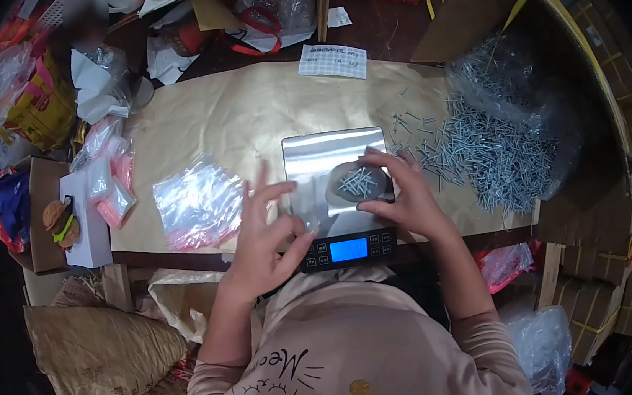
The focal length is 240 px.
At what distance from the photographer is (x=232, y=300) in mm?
245

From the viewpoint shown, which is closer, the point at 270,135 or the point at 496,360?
the point at 496,360

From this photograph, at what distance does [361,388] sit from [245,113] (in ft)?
1.43

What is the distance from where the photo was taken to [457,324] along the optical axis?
0.28m

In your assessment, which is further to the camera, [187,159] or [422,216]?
[187,159]

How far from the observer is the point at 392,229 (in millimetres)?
370

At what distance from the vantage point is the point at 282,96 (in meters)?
0.40

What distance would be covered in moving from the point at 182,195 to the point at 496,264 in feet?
2.84

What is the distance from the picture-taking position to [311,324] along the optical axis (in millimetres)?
243

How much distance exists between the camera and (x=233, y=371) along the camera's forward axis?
0.834 feet

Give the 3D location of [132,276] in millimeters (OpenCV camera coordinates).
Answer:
(-570, 239, 536)

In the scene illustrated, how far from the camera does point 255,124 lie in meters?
0.39

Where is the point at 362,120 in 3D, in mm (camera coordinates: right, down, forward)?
(82, -136, 395)

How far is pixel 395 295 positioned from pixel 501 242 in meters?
0.31

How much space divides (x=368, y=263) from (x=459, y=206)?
212 mm

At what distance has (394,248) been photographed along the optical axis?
0.38 metres

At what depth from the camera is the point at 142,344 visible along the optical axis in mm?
422

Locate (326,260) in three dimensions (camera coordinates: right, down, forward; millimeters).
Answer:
(18, 101, 373)

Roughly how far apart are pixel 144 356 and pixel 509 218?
0.98 m

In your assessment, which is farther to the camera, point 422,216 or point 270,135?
point 270,135

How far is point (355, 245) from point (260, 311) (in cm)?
23.7
